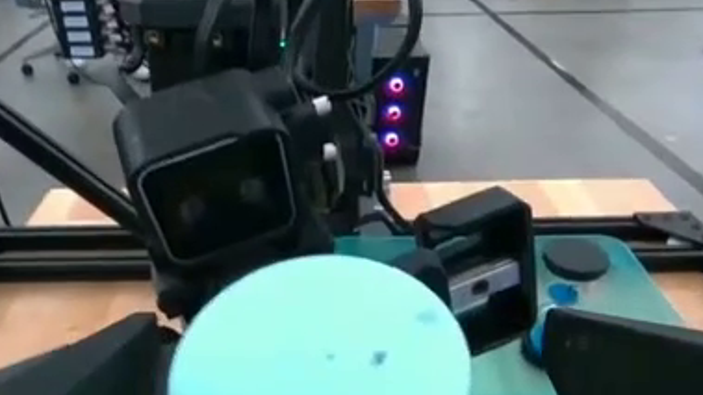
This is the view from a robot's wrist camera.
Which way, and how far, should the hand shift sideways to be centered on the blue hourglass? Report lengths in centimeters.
Left by 0.8 centimetres

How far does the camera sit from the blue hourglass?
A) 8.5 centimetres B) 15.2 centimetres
A

